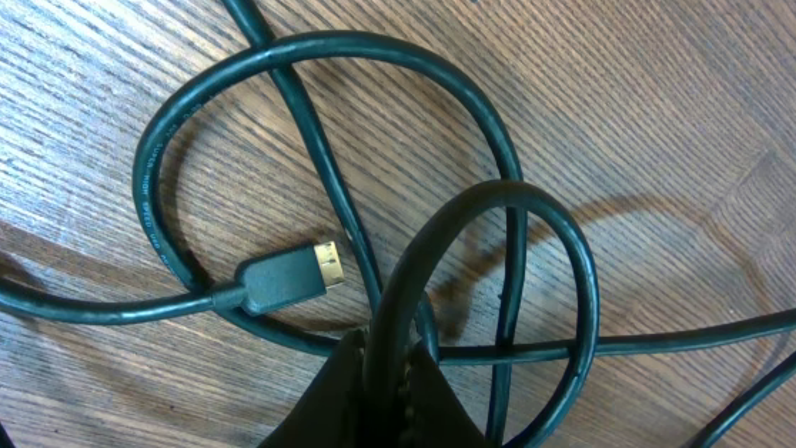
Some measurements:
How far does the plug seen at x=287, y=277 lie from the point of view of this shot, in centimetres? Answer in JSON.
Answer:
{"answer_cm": 12}
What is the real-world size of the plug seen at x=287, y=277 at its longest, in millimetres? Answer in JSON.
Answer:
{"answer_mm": 26}
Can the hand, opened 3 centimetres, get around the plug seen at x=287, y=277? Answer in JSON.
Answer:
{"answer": true}
